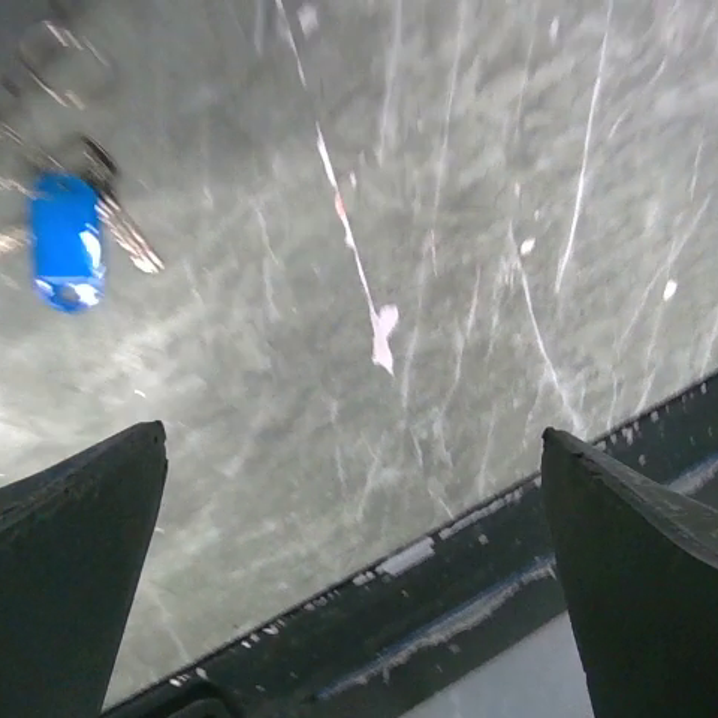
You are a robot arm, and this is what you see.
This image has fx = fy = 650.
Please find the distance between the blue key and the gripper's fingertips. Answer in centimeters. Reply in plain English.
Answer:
Roughly 13.9 cm.
